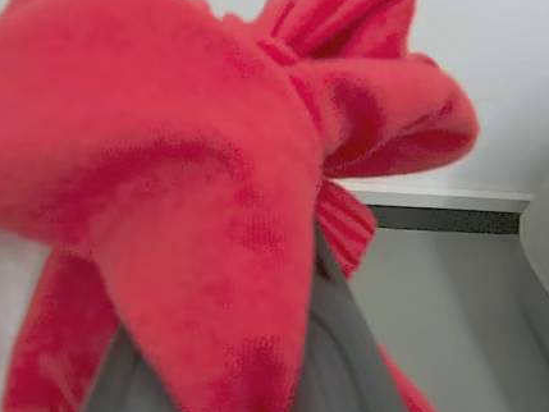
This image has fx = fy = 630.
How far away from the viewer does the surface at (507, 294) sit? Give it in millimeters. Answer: Close to 829 mm.
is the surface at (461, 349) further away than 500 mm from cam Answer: yep
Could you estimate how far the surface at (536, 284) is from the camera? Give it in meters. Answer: Close to 0.708 m.
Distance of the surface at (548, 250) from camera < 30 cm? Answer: nope
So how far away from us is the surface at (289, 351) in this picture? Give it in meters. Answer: Roughly 0.070 m.
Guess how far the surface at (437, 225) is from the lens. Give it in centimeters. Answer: That's 88.2 cm.
